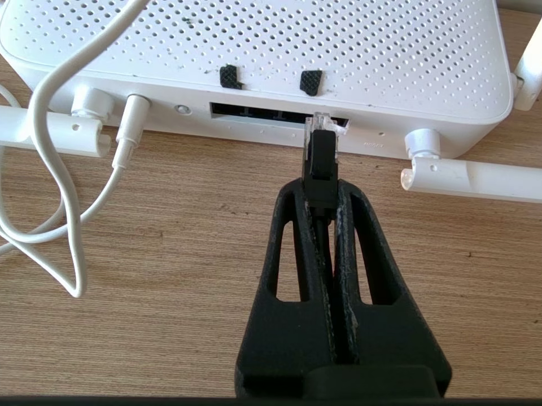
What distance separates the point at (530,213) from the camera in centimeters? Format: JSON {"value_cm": 16.0}
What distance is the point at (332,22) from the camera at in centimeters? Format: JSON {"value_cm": 14.6}
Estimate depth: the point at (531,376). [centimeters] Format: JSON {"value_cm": 13.6}
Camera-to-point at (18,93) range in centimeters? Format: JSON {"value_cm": 16.8}
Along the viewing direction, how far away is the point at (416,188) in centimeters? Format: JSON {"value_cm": 14.0}
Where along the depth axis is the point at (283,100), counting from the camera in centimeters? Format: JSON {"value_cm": 13.5}
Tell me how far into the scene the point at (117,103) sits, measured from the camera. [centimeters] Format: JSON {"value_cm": 14.8}
